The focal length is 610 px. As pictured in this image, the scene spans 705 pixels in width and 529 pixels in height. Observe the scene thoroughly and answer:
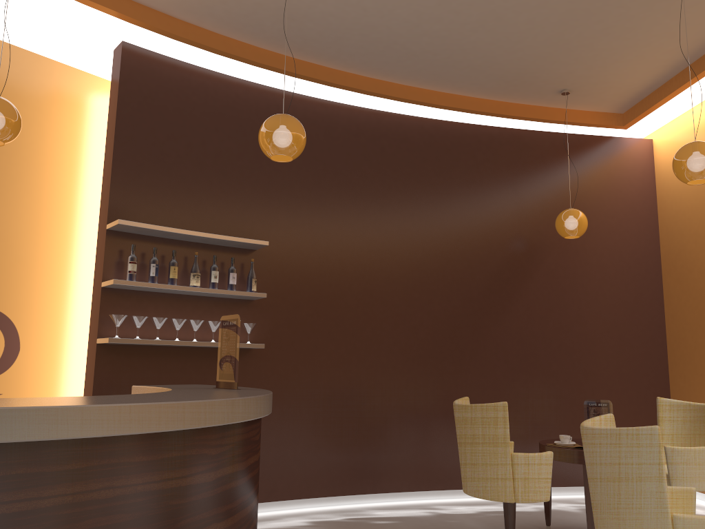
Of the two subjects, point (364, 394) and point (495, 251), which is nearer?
point (364, 394)

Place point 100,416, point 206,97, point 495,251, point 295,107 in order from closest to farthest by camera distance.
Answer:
point 100,416 < point 206,97 < point 295,107 < point 495,251

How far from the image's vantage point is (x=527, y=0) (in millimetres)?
4637

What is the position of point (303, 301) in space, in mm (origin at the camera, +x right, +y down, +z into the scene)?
(-447, 335, 5550)

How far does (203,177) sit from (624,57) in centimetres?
388

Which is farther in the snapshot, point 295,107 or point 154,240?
point 295,107

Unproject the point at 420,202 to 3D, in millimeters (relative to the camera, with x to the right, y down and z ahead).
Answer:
(685, -623, 6169)

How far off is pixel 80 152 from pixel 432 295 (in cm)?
350

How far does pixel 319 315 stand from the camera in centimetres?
560

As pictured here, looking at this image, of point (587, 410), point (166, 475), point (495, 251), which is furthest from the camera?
point (495, 251)

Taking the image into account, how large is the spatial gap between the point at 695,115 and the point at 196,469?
237 inches

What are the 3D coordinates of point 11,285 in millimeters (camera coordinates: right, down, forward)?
(-2699, 166, 4830)

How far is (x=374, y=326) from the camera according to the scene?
19.0ft

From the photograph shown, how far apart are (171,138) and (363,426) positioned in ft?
10.0

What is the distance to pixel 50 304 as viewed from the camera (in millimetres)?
5037

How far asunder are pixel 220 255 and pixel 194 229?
1.02ft

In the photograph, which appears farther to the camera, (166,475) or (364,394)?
(364,394)

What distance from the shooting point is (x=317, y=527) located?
4731 millimetres

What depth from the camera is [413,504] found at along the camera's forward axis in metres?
5.60

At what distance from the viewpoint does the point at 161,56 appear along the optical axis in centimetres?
513

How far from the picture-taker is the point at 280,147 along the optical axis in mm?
3688

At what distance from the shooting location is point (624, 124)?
6603mm

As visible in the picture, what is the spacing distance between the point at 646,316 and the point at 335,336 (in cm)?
338
